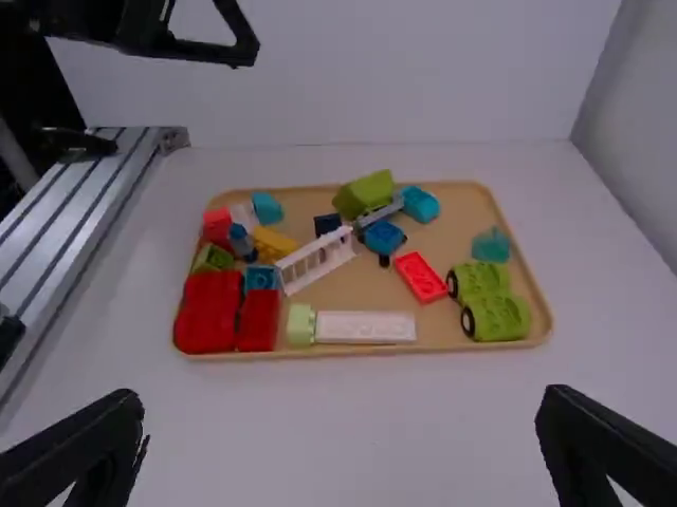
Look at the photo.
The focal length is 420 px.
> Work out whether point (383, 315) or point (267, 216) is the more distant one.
point (267, 216)
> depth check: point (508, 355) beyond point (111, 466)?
yes
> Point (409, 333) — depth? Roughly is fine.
roughly 402 millimetres
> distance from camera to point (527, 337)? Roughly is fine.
roughly 401 millimetres
